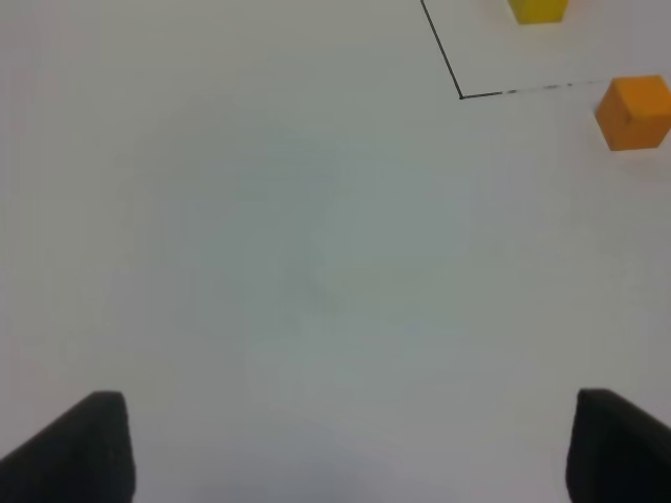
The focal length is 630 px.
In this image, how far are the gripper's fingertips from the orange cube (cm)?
About 43.6 centimeters straight-line.
